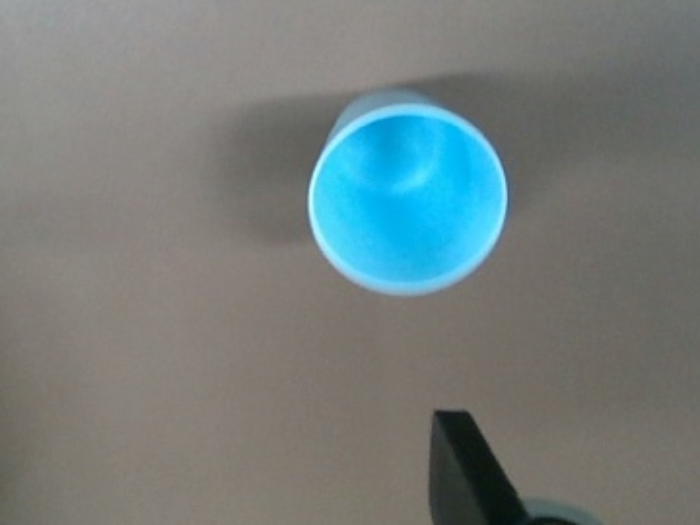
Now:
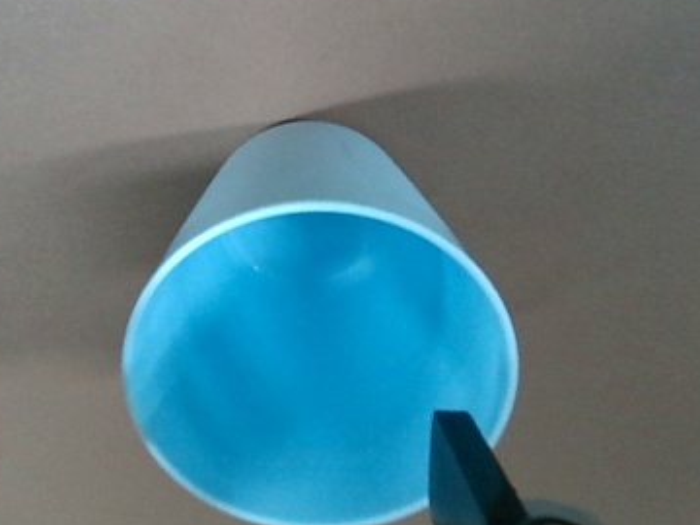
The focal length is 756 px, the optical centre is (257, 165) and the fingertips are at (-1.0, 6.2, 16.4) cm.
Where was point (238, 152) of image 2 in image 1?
[353, 103]
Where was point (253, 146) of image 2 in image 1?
[364, 99]
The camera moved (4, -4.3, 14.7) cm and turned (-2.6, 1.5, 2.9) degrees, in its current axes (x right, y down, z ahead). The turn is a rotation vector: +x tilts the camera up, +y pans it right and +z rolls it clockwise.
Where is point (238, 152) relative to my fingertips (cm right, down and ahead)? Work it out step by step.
Match in image 1: (353, 103)
Lens distortion: small
Corrected for the turn = (353, 103) rotated by (2.6, -1.5, -2.9) degrees = (329, 64)
Disparity in x = 329 - 238 = 91 px
Pixels from centre = 329 - 257 = 72 px
Depth = (focal length · move right - pixels from centre · move ahead) / disparity = (756 · 4 - 72 · 14.7) / 91 = (3024 - 1058.4) / 91 = 1965.6 / 91 = 21.6 cm
Right of the camera = (x - centre x) · depth / focal length = (238 - 257) · 21.6 / 756 = -0.5 cm
Down from the camera = (y - centre y) · depth / focal length = (152 - 165) · 21.6 / 756 = -0.4 cm
Offset = (right, down, depth) - fingertips = (-0.5, -0.4, 21.6) - (-1.0, 6.2, 16.4) = (0.5, -6.6, 5.2) cm
Would the fingertips close on that exact spot? no
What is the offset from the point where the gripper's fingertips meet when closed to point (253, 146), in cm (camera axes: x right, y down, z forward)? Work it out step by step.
Match in image 1: (364, 99)
Lens distortion: small
Corrected for the turn = (364, 99) rotated by (2.6, -1.5, -2.9) degrees = (340, 60)
Disparity in x = 340 - 253 = 87 px
Pixels from centre = 340 - 257 = 83 px
Depth = (focal length · move right - pixels from centre · move ahead) / disparity = (756 · 4 - 83 · 14.7) / 87 = (3024 - 1220.1) / 87 = 1803.9 / 87 = 20.7 cm
Right of the camera = (x - centre x) · depth / focal length = (253 - 257) · 20.7 / 756 = -0.1 cm
Down from the camera = (y - centre y) · depth / focal length = (146 - 165) · 20.7 / 756 = -0.5 cm
Offset = (right, down, depth) - fingertips = (-0.1, -0.5, 20.7) - (-1.0, 6.2, 16.4) = (0.9, -6.7, 4.3) cm
Would the fingertips close on that exact spot? no
